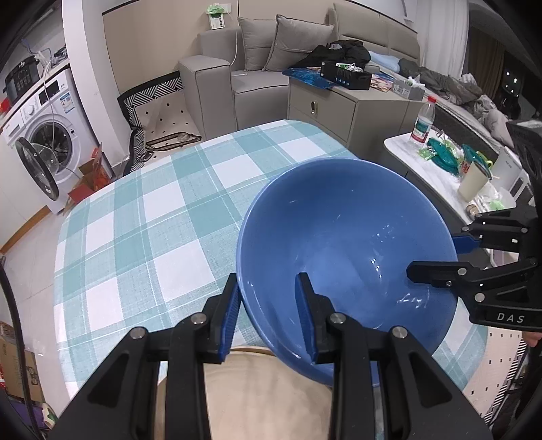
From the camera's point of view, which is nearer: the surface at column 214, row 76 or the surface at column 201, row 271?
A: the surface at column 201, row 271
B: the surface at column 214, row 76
A
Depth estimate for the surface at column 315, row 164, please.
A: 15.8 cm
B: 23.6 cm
A
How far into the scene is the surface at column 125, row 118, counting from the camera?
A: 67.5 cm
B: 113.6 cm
B
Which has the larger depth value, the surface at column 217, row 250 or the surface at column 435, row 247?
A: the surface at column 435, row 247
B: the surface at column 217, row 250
B
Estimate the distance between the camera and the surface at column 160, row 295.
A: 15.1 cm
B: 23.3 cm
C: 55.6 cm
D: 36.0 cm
B
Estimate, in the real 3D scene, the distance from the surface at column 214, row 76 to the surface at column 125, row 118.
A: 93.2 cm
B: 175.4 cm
A
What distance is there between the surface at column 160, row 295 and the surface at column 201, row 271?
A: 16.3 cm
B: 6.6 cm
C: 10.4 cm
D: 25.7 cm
B
